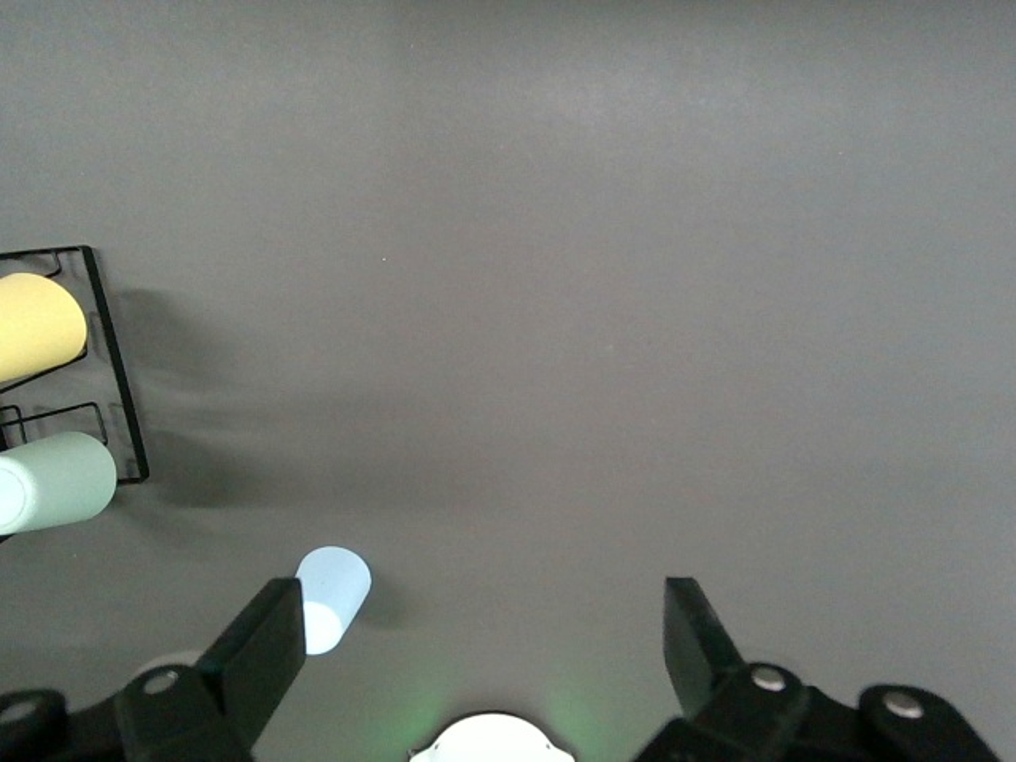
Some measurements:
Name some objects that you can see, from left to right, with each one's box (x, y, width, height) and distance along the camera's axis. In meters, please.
1. black wire rack: [0, 246, 149, 238], 0.577 m
2. yellow cup: [0, 273, 87, 110], 0.456 m
3. light blue cup: [0, 432, 117, 103], 0.464 m
4. white round object: [132, 649, 70, 30], 0.661 m
5. white round object: [295, 546, 76, 110], 0.585 m

